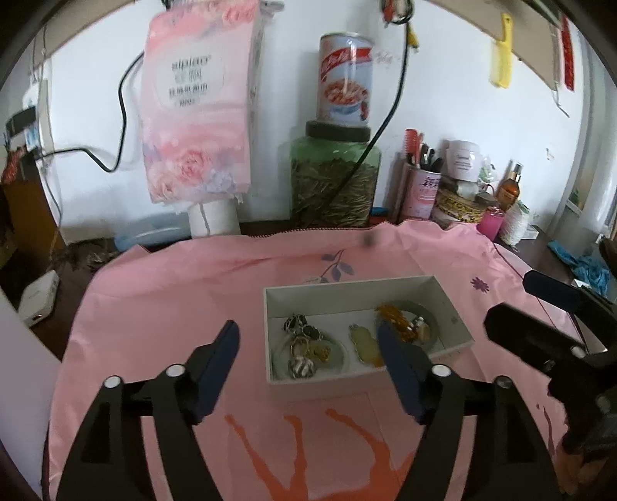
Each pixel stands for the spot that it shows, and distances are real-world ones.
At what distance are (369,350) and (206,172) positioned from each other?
25.4 centimetres

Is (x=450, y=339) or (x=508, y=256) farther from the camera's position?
(x=508, y=256)

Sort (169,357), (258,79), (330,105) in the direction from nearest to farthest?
(169,357)
(330,105)
(258,79)

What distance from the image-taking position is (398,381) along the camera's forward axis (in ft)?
0.263

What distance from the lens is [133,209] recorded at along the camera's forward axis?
33.9 centimetres

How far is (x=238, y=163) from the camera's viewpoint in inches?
9.27

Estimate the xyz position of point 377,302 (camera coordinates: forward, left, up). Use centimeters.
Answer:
(25.3, -7.6, -4.4)

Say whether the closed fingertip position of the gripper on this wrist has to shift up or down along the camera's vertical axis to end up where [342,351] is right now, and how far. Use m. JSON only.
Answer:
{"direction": "down", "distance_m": 0.050}

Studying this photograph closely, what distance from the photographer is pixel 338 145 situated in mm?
260

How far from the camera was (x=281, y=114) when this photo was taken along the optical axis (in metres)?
0.294

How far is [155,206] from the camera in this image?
34.8cm

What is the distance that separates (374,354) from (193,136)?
0.293m

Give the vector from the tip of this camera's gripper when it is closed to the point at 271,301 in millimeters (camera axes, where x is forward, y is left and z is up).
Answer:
(96, 36, -3)

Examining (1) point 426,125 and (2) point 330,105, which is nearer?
(2) point 330,105

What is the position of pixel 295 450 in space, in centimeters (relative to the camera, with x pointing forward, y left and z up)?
(14.3, 1.1, -14.8)

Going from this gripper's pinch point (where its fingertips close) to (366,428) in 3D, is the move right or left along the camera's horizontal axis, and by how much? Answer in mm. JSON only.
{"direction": "right", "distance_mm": 48}

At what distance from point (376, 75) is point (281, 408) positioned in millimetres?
436

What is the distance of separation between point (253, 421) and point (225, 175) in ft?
0.802

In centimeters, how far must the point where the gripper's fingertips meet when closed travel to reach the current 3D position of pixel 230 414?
11.9

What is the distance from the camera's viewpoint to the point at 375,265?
0.319 meters

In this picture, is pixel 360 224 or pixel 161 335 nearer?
pixel 161 335

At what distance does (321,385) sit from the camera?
0.518 ft

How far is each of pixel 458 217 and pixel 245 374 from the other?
383 mm

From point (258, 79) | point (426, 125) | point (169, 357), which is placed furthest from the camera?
point (426, 125)

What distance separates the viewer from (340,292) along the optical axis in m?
0.234

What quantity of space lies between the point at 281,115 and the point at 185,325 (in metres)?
0.304

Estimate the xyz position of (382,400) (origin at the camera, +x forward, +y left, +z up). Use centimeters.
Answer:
(17.8, -6.5, -12.3)
